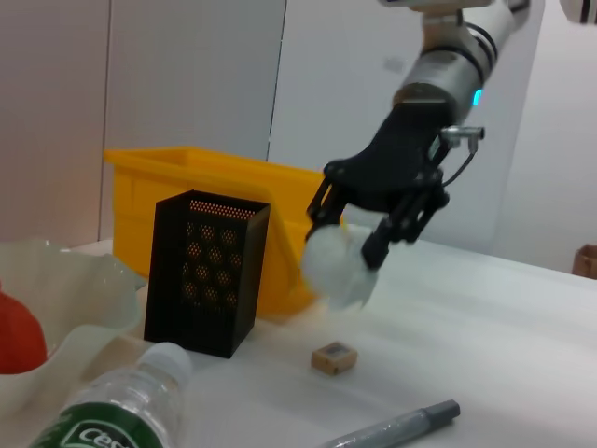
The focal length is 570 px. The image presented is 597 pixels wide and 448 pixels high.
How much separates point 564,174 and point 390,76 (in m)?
2.07

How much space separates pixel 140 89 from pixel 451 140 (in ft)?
1.31

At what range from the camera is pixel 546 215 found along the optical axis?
8.948 feet

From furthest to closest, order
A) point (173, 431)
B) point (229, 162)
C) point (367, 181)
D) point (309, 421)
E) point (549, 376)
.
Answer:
point (229, 162) > point (549, 376) > point (367, 181) > point (309, 421) > point (173, 431)

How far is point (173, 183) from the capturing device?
0.53 meters

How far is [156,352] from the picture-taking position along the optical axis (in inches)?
13.02

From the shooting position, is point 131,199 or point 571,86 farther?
point 571,86

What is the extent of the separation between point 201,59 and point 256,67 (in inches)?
6.05

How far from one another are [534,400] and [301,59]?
0.70m

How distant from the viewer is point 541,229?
274.7 cm

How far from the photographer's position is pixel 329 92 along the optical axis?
962 millimetres

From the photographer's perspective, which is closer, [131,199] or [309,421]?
[309,421]

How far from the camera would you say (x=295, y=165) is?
100.5cm

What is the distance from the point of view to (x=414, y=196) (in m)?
0.41

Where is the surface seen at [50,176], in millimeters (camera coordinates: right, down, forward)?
(-248, -51, 590)

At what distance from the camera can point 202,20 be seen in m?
0.77

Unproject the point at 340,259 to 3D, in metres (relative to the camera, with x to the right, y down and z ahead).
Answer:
(0.034, 0.023, 0.393)

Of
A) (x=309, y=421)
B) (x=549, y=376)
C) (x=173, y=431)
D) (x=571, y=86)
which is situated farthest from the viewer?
(x=571, y=86)

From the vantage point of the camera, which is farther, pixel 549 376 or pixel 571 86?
pixel 571 86

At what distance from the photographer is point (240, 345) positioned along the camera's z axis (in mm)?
457

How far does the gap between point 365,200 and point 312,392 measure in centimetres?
14.5

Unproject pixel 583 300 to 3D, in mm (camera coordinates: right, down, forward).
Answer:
(358, 91, 705)

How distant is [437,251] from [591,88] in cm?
214.4
